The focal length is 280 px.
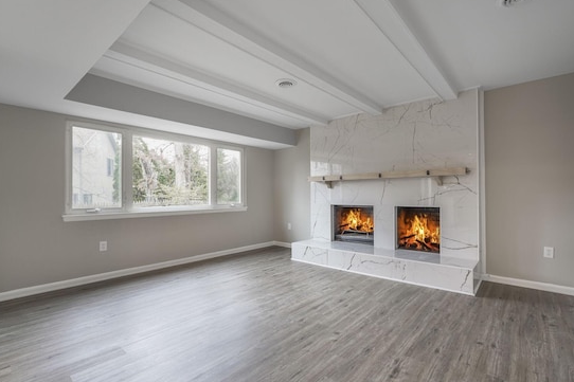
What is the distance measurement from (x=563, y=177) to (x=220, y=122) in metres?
4.46

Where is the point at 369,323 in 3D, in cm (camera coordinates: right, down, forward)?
(74, 119, 244)

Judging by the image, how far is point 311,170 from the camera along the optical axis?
17.1 feet

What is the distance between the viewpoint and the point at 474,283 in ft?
10.4

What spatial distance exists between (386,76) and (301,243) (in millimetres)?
2903

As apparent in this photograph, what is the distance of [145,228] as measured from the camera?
172 inches

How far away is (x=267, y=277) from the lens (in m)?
3.83

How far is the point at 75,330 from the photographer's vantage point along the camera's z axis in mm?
2509

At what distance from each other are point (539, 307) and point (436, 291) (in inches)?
36.8

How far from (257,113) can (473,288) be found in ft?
12.6

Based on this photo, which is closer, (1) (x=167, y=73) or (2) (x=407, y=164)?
(1) (x=167, y=73)

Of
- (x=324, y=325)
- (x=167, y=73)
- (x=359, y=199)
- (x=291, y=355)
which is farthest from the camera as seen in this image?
(x=359, y=199)

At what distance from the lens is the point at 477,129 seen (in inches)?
134

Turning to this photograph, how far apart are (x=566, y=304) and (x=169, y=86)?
4.95 metres

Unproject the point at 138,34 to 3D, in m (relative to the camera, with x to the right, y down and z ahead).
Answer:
(-1.20, -1.28, 2.38)

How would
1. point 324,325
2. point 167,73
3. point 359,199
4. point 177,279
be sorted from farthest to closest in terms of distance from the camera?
point 359,199
point 177,279
point 167,73
point 324,325

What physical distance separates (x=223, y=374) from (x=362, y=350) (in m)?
0.98

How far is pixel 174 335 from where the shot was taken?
92.5 inches

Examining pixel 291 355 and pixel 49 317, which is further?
pixel 49 317

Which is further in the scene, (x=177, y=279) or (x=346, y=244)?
(x=346, y=244)

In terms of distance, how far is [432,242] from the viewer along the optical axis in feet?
12.6

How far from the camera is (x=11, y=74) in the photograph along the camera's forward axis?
2.49m

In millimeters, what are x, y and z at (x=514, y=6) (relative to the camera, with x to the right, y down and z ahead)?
(1650, -1334, 1910)
